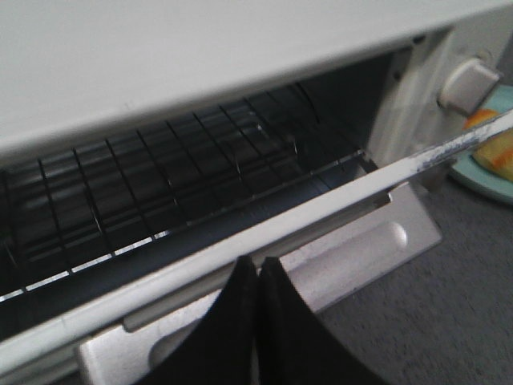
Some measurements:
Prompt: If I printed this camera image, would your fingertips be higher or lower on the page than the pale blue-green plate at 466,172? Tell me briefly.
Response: The fingertips are lower in the camera image.

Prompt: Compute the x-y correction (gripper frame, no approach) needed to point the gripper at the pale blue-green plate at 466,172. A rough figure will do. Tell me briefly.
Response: Move the gripper 8 inches right and 2 inches down.

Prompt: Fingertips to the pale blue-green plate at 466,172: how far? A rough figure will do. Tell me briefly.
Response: I'd put it at 13 inches.

